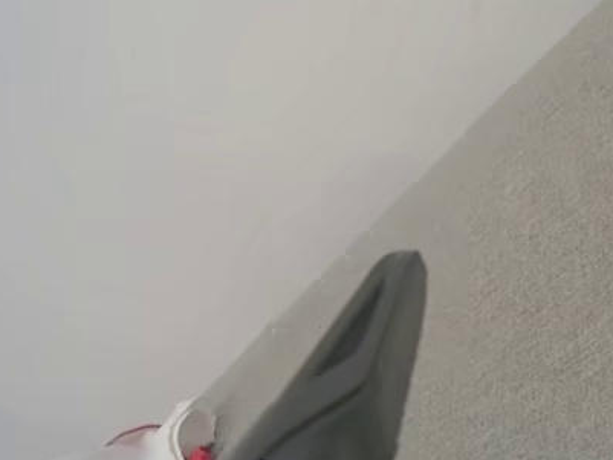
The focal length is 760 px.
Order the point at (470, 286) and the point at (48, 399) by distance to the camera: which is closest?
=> the point at (470, 286)
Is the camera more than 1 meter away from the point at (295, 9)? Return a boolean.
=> false
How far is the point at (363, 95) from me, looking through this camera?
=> ~0.707 meters
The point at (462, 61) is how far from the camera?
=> ~0.663 meters
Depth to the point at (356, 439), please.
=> ~0.088 meters
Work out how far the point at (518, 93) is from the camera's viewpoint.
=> ~0.428 meters
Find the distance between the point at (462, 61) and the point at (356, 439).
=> ~0.612 meters
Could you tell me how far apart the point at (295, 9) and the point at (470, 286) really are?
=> ~0.398 meters
